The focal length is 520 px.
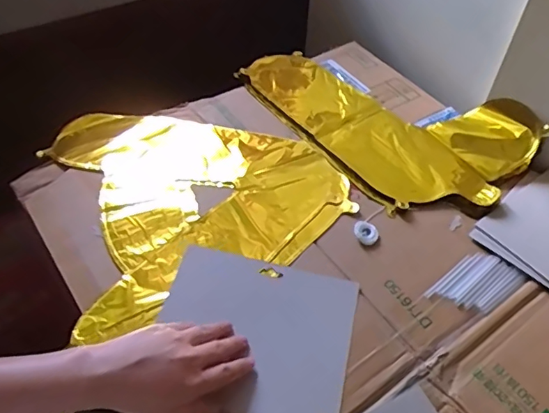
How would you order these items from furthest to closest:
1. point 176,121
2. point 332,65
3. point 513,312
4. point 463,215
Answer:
point 332,65 → point 176,121 → point 463,215 → point 513,312

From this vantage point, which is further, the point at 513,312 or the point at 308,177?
the point at 308,177

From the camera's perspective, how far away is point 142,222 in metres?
0.62

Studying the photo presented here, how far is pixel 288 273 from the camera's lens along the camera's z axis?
581mm

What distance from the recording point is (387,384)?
1.647ft

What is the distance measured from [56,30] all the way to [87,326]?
2.223ft

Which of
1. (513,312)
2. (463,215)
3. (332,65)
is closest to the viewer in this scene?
(513,312)

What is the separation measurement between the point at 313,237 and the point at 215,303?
0.445 feet

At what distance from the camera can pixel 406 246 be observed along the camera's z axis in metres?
0.60

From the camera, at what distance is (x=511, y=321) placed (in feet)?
1.80

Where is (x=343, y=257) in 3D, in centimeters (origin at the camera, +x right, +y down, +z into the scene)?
(7.9, 5.9, 59.4)

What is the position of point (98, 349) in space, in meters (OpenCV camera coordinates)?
(-0.146, 0.118, 0.434)

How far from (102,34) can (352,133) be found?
0.59 meters

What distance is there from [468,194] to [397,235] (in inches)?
4.51

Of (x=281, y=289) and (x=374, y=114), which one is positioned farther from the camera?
(x=374, y=114)

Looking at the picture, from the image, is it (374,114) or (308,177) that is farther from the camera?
(374,114)

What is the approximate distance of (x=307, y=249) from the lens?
600mm

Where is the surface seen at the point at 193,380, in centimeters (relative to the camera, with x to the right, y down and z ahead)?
(-7.0, 15.0, 45.0)

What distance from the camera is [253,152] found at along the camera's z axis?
704 millimetres

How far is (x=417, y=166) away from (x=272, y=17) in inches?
24.19

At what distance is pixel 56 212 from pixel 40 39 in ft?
1.64

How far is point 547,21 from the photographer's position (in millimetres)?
612

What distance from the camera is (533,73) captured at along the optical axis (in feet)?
2.16
